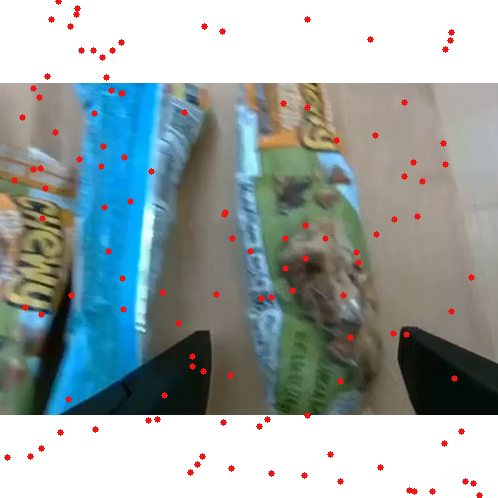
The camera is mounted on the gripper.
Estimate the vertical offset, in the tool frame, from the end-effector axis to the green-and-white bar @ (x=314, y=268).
up: 25 mm
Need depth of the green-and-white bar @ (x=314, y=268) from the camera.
approx. 92 mm
